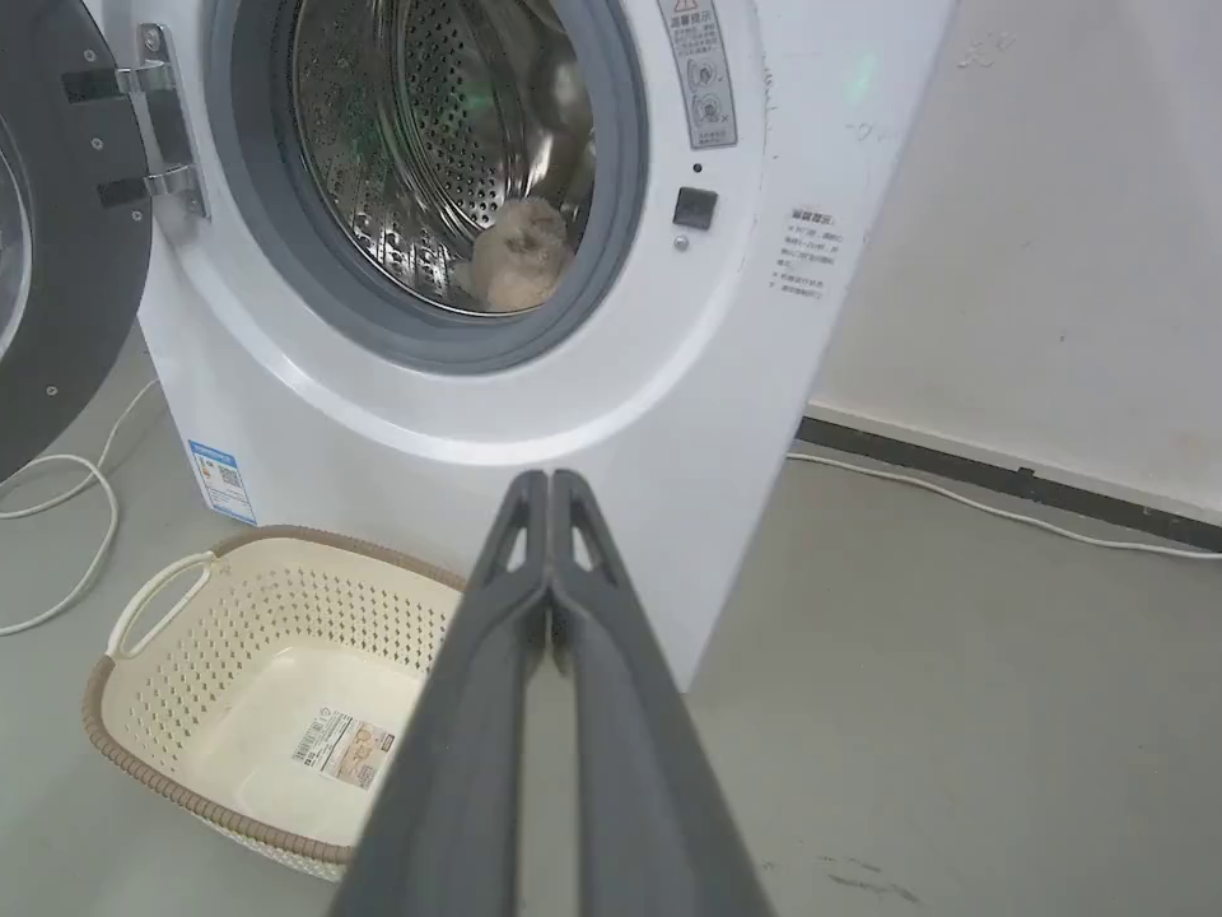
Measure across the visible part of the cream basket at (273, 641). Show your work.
Real size ≈ 25.2 cm
Opposite edges: (199, 816), (320, 533)
Apparent size = √((320 - 199)² + (816 - 533)²) = 308 px
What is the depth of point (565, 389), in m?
0.484
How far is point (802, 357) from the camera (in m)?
0.378
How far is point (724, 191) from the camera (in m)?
0.361
